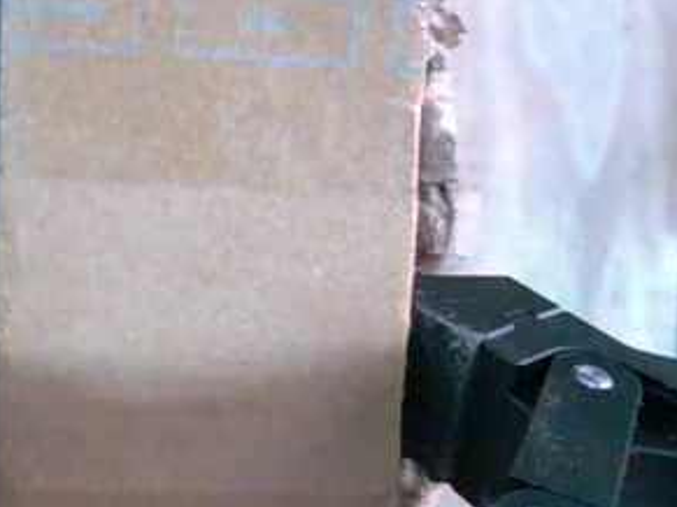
Going straight from point 222,8 to the cardboard box near 222,110 covers 1.2 centimeters.
The actual distance between point 547,243 and point 387,256 is close to 70.1 centimeters.
In this photo, of the cardboard box near 222,110 and point 668,96, the one closer to the camera is the cardboard box near 222,110.
Point 387,256 is at a depth of 13.2 centimeters.
Out of point 368,377 and point 547,243, closest to the camera is point 368,377.
